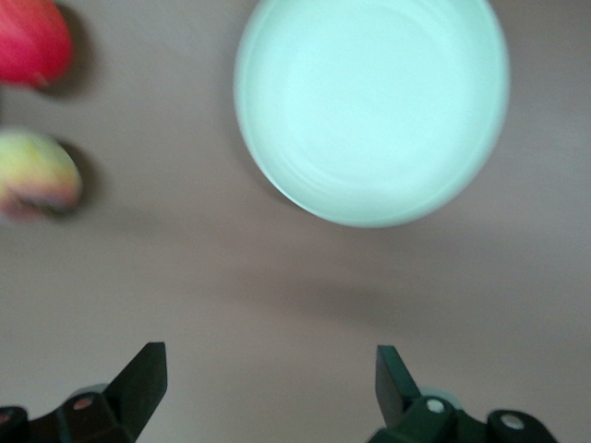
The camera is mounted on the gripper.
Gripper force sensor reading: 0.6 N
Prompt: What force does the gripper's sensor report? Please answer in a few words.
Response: 0.6 N

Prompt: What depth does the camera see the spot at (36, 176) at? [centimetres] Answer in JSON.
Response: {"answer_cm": 27.4}

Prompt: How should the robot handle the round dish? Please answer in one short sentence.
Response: It should grip the dish gently by its rim and keep it level.

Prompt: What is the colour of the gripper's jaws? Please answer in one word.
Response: Black

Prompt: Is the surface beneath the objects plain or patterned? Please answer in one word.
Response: Plain

